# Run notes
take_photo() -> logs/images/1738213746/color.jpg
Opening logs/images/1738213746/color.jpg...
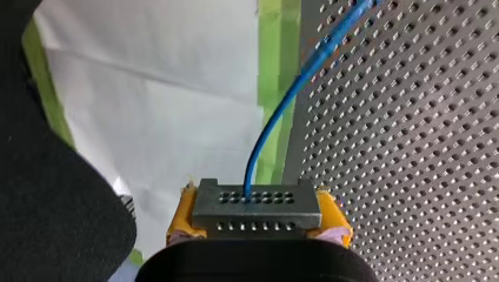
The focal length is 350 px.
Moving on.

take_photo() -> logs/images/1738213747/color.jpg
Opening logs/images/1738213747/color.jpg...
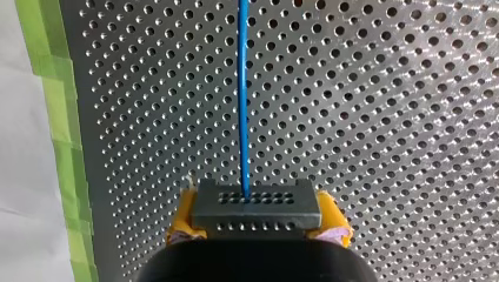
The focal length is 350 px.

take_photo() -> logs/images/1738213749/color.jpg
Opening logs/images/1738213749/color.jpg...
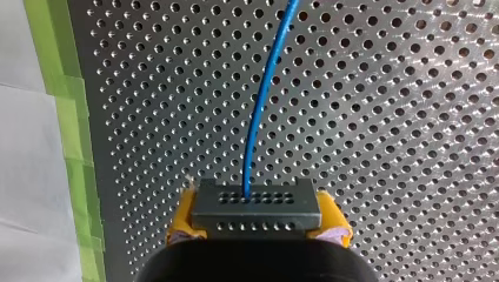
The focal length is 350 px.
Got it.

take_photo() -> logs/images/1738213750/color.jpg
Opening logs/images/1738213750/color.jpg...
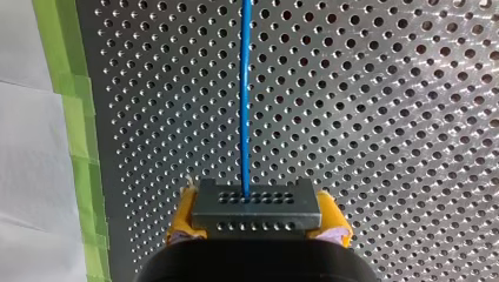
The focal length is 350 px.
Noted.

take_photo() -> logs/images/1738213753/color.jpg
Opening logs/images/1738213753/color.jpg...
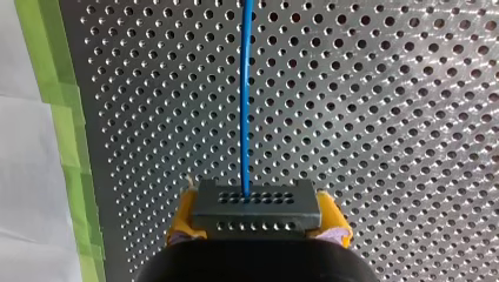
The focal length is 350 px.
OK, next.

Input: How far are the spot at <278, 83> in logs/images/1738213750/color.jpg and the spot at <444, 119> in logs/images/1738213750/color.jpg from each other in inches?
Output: About 6.3 inches
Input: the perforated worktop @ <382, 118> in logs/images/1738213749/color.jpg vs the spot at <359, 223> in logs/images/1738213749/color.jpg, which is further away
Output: The spot at <359, 223> in logs/images/1738213749/color.jpg
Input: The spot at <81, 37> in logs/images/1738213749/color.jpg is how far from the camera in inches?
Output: About 14.5 inches
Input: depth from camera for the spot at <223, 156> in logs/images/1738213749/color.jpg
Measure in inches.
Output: About 15.8 inches
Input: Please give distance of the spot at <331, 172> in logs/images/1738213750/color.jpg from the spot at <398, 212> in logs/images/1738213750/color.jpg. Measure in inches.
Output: About 3.4 inches
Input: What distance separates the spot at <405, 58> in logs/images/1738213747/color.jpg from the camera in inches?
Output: About 12.6 inches
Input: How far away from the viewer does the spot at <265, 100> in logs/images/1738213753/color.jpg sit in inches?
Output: About 14.1 inches
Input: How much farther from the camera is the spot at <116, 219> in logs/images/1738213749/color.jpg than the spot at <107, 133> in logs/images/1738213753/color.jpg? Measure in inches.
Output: 2.7 inches
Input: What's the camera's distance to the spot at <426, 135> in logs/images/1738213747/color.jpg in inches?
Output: About 13.8 inches
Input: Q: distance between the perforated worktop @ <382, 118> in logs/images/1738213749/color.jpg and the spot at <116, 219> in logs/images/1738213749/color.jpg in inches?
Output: About 14.2 inches
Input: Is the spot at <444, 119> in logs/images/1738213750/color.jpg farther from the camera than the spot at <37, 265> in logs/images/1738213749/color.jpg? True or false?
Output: False
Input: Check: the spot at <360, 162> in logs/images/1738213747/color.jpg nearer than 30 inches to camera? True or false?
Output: True
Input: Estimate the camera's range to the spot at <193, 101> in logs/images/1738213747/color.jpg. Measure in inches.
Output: About 14.9 inches
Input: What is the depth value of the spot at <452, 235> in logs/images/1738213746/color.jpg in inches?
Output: About 18.2 inches
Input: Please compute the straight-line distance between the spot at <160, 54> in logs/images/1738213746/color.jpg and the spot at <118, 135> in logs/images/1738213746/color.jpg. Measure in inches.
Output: About 7.9 inches
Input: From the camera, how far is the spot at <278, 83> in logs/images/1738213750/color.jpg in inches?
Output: About 13.9 inches
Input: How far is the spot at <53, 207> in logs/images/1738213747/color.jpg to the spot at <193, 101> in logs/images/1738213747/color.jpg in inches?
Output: About 11.3 inches
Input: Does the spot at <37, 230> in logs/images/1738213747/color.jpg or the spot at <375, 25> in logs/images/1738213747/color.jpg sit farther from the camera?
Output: The spot at <37, 230> in logs/images/1738213747/color.jpg
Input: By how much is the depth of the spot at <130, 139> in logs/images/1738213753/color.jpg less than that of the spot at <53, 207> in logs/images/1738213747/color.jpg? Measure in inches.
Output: 3.6 inches
